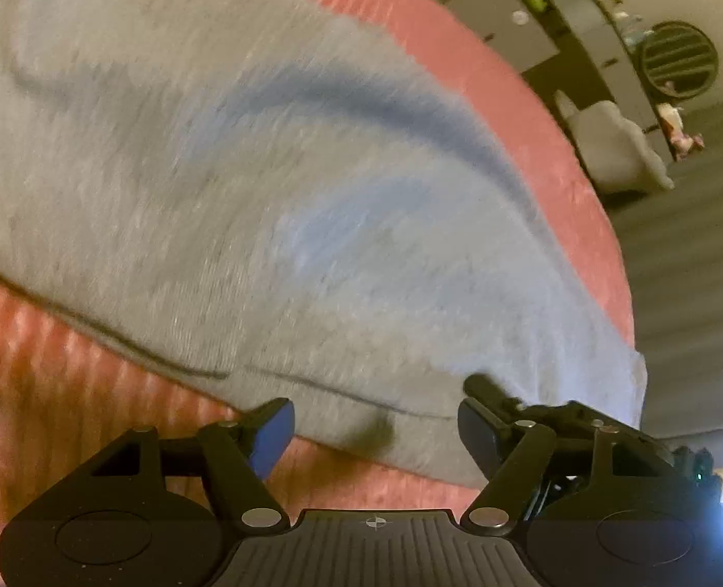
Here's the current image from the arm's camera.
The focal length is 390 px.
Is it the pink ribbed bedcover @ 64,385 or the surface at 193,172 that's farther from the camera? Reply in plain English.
I'd go with the surface at 193,172.
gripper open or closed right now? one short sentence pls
The gripper is open, with a wide gap between its fingers.
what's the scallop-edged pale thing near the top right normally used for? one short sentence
It looks like a chair, which is used for sitting on.
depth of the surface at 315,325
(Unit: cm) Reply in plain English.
It's about 16.0 cm away.
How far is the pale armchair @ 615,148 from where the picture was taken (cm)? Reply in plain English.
109.0 cm.
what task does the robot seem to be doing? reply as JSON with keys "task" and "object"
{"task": "seems to be handling or folding cloth", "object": "grey fabric item"}
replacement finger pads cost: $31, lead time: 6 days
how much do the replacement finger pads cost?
$31
